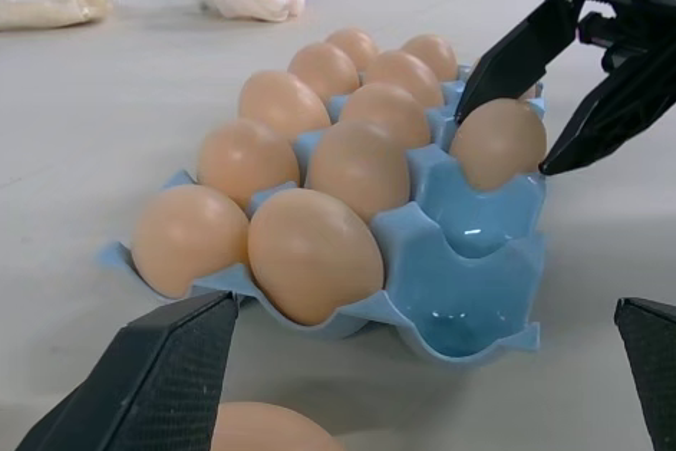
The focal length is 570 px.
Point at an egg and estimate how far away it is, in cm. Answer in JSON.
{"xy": [313, 253], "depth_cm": 16.8}
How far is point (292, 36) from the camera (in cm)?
47.9
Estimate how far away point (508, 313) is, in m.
0.188
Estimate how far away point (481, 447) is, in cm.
16.4
